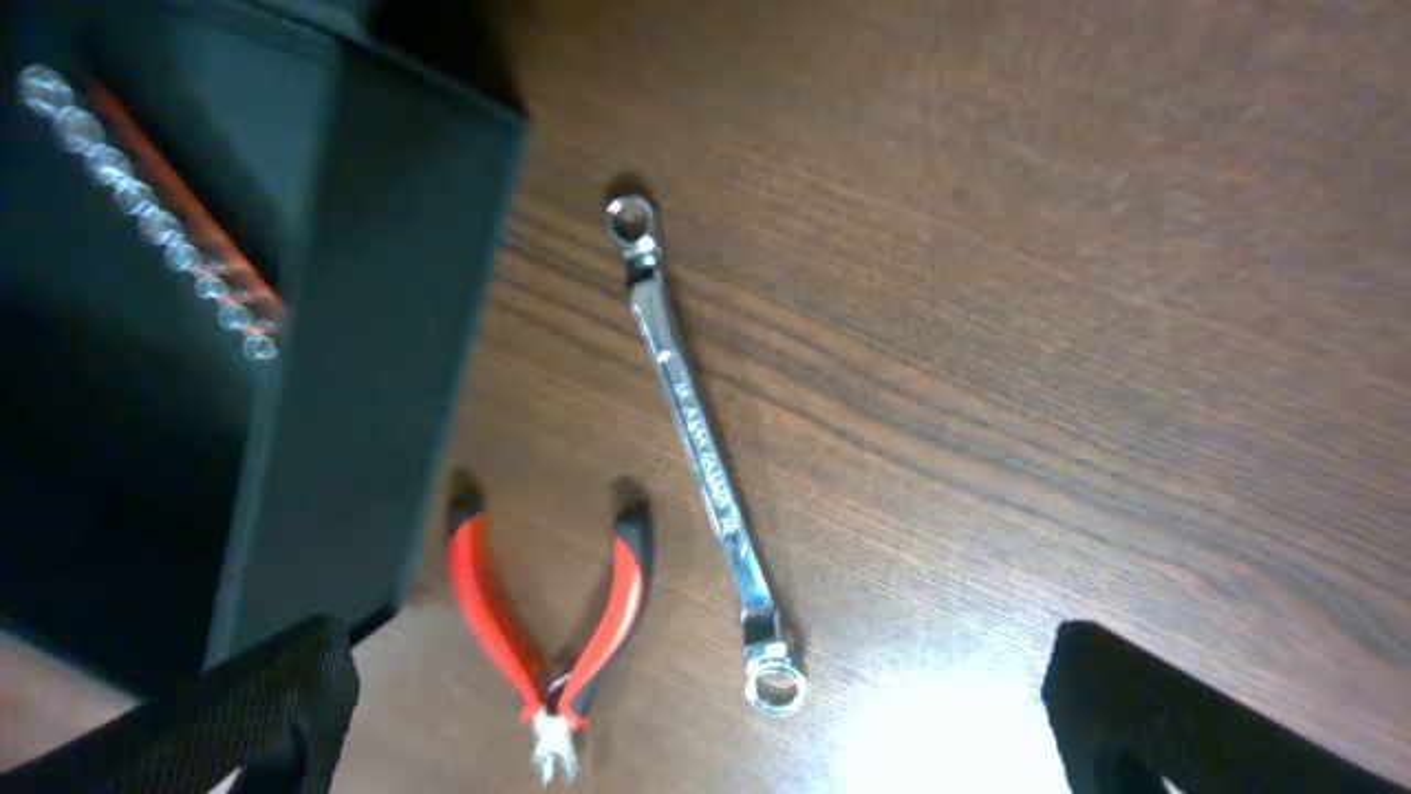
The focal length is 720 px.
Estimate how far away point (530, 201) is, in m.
0.23
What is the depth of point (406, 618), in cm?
26.3
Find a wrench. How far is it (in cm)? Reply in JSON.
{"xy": [777, 684], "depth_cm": 23.5}
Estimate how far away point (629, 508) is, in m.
0.24
